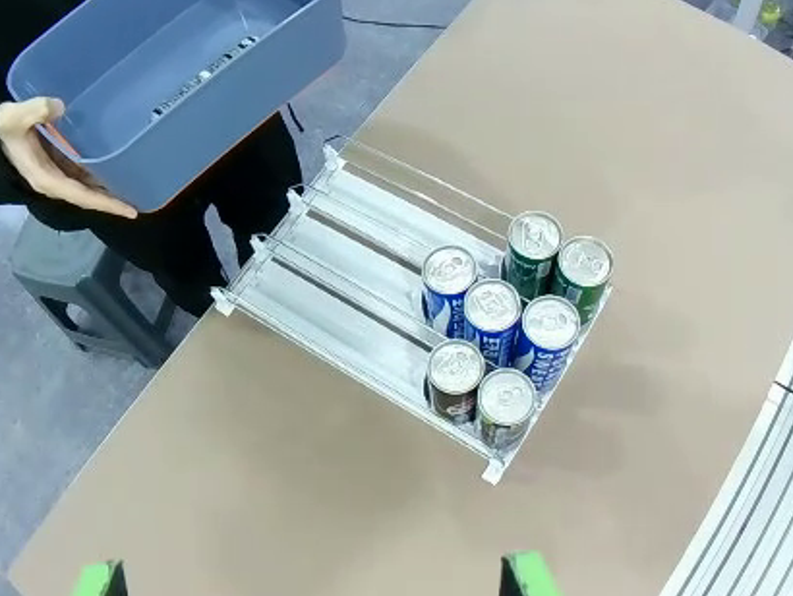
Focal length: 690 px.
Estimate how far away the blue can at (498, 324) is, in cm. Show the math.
True size ≈ 4.7 cm
Endpoints: (465, 324), (517, 324)
Size in the image = 517 - 465 = 52 px
Depth = focal length * true size / size in the image = 690 * 4.7 / 52 = 62.4 cm
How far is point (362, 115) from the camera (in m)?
1.999
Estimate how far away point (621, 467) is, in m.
0.669
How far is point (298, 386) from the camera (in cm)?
76.8
